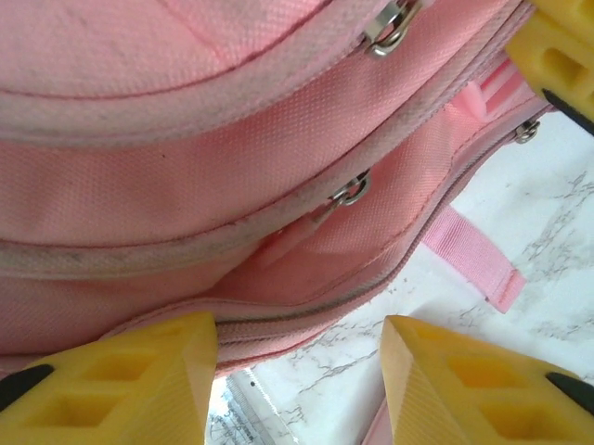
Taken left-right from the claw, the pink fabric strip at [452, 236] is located 8.4cm to the right.
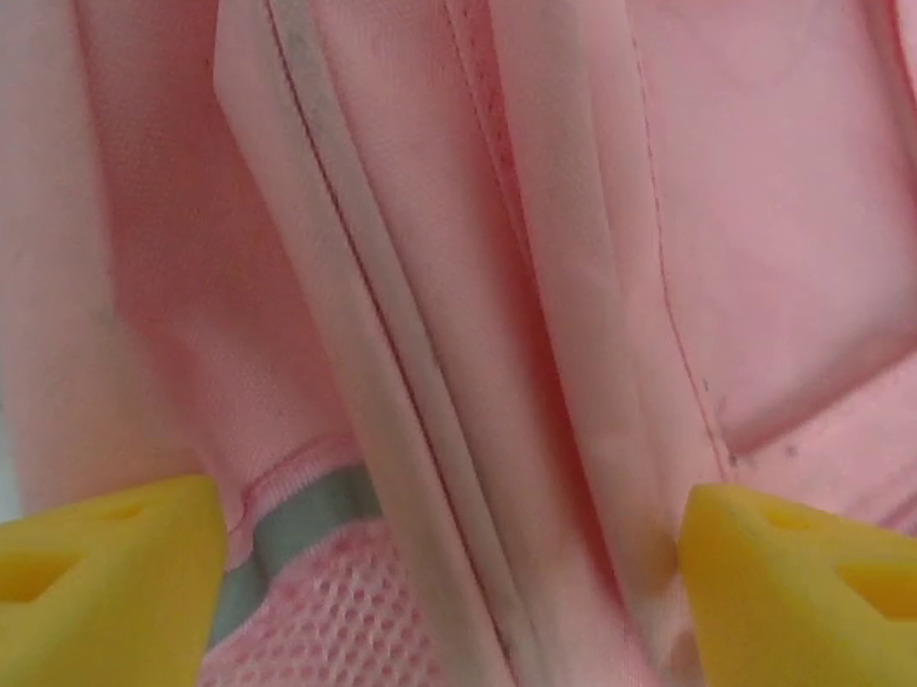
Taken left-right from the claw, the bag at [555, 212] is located 1.2cm to the right.
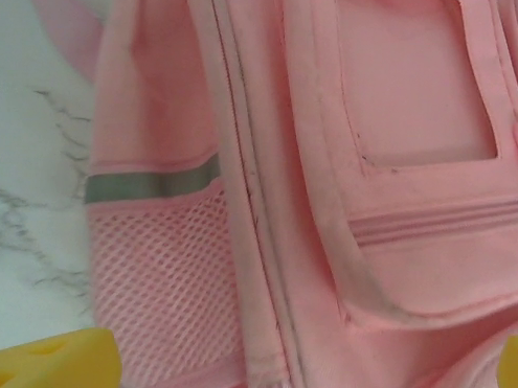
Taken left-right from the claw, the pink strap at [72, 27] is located 11.7cm to the left.
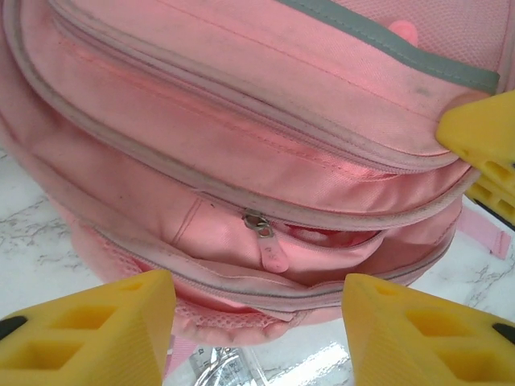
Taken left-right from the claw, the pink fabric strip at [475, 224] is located 21.5cm to the right.
